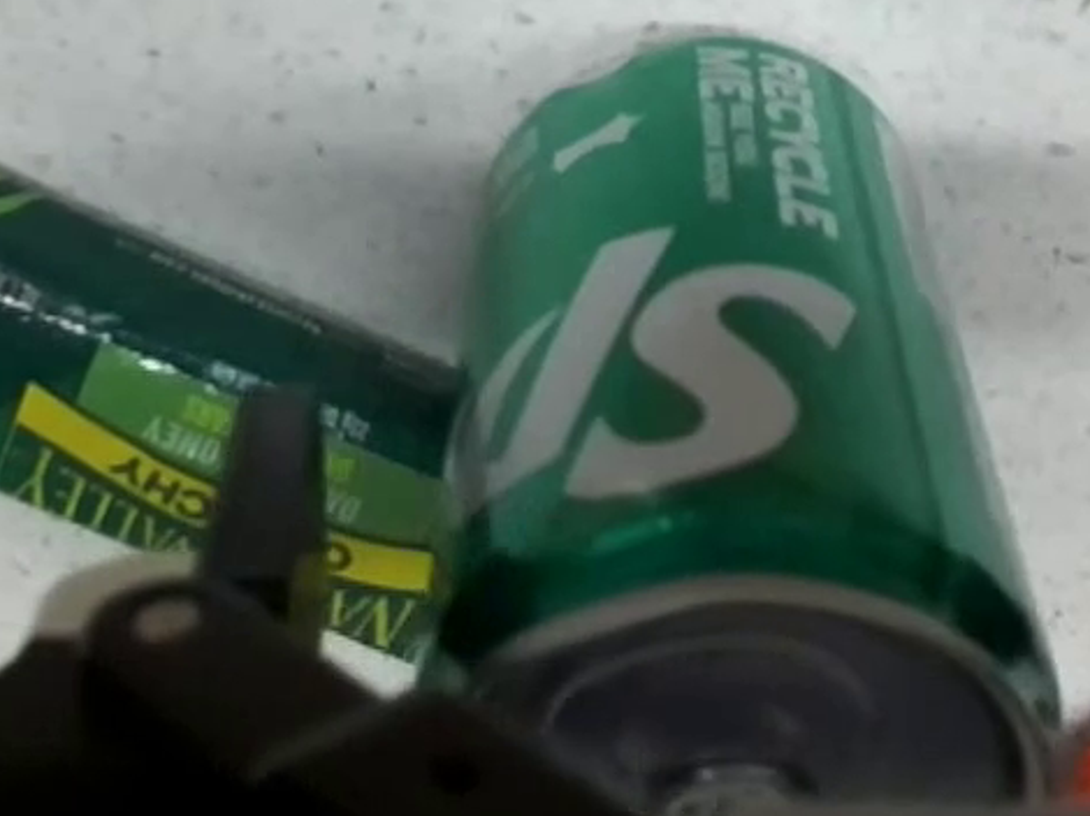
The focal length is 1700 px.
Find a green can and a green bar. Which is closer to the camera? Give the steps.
Green can: pixel (734, 367), depth ≈ 16.2 cm
Green bar: pixel (119, 390), depth ≈ 23.6 cm
Depths: 16.2 < 23.6
Closer: green can
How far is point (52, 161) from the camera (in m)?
0.242
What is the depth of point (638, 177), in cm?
19.2
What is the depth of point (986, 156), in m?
0.227
